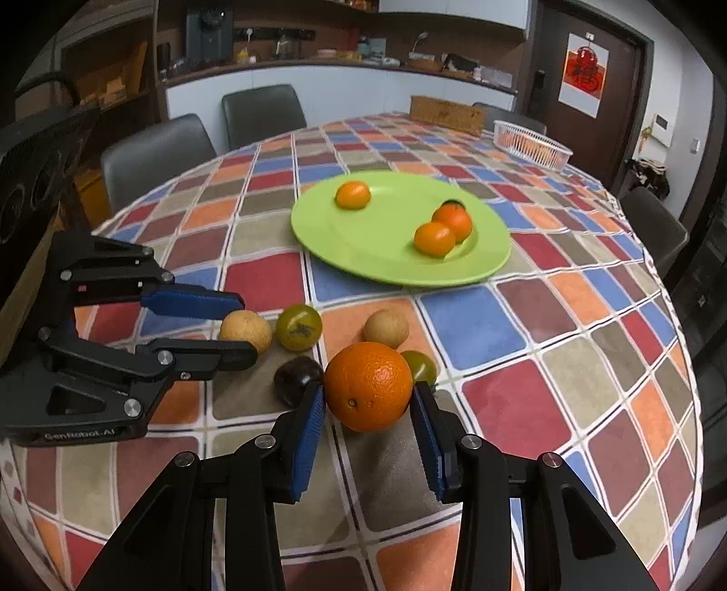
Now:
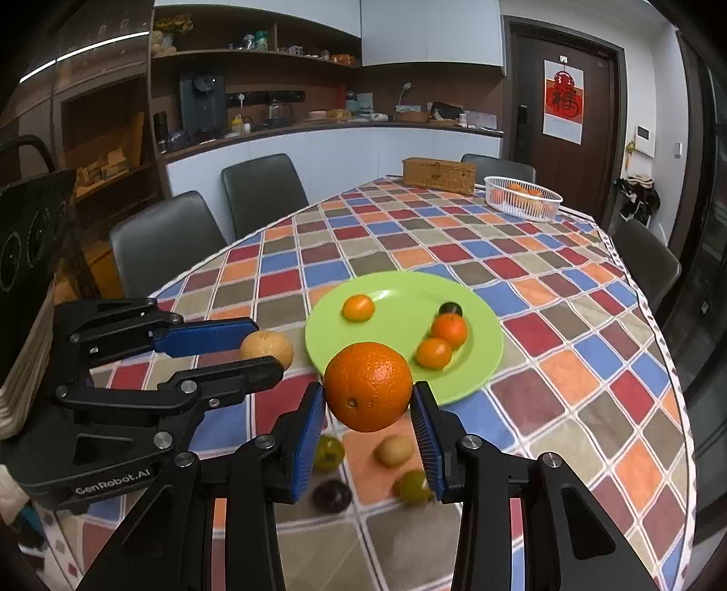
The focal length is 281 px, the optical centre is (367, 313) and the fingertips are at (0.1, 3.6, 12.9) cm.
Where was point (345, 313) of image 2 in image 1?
[338, 199]
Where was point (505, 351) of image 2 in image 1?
[512, 257]
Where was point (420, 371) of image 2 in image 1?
[419, 257]
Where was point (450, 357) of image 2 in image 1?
[452, 248]
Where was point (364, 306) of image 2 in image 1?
[359, 193]
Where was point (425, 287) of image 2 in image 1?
[427, 188]
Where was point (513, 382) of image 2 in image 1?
[521, 287]
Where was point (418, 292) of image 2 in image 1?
[419, 191]
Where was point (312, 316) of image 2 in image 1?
[302, 199]
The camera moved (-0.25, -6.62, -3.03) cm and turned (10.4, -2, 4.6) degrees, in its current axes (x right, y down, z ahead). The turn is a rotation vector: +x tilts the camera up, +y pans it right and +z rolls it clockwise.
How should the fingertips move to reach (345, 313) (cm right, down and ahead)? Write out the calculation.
In image 1: (338, 199)
Lens distortion: too large to triangulate
Depth ≈ 32.5 cm
Right of the camera = (x − centre x) × depth ÷ focal length = (345 − 367) × 32.5 ÷ 281 = -2.5 cm
Down from the camera = (y − centre y) × depth ÷ focal length = (313 − 313) × 32.5 ÷ 281 = 0.0 cm
Offset = (right, down, depth) − fingertips = (-2.5, 0.0, 32.5) − (0.1, 3.6, 12.9) = (-2.6, -3.6, 19.6) cm
Between the fingers? no
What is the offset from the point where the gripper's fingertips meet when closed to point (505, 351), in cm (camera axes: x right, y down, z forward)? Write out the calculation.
In image 1: (512, 257)
Lens distortion: too large to triangulate
Depth ≈ 29.2 cm
Right of the camera ≈ 15.8 cm
Down from the camera ≈ 4.4 cm
Offset = (right, down, depth) − fingertips = (15.8, 4.4, 29.2) − (0.1, 3.6, 12.9) = (15.7, 0.8, 16.3) cm
Between the fingers? no
